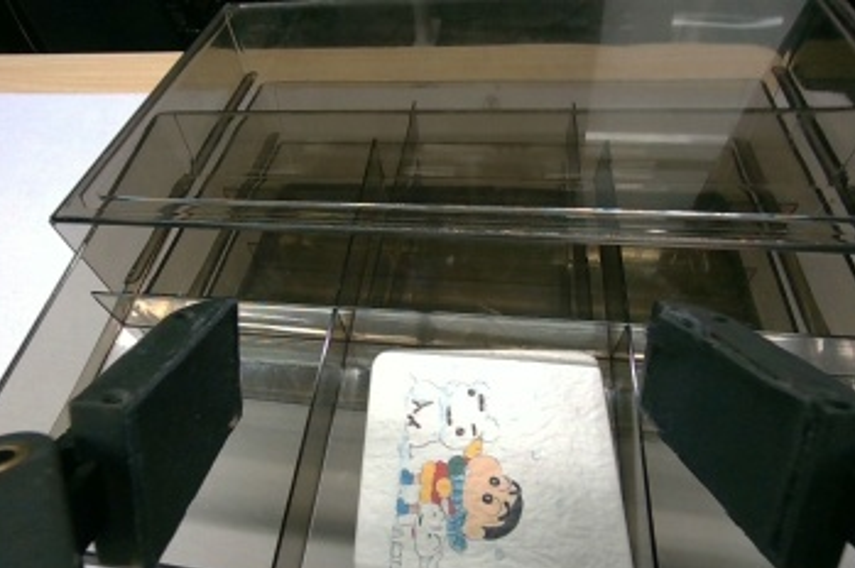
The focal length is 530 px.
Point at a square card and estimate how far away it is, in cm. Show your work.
Location: (491, 493)
Edge pixels: (363, 467), (616, 467)
Span in the image = 616 - 363 = 253 px
Actual span: about 5.7 cm
Depth = focal length * actual span / span in the image = 530 * 5.7 / 253 = 11.9 cm
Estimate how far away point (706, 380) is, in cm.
8.0
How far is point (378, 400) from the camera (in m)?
0.132
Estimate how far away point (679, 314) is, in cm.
8.7
